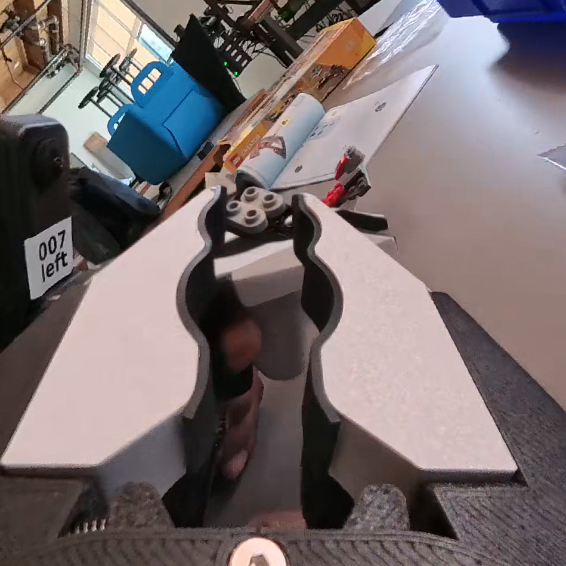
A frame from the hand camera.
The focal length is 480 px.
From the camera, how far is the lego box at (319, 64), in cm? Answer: 62.8 cm.
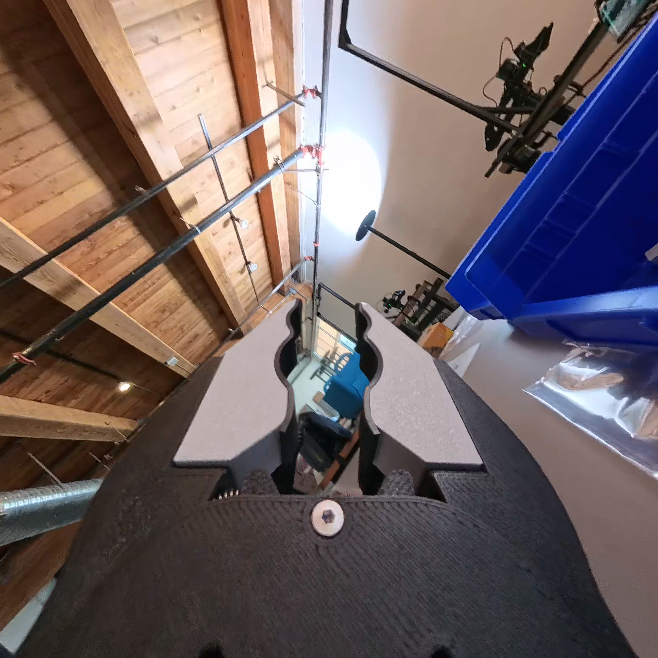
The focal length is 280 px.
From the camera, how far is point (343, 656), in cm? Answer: 3.7 cm.
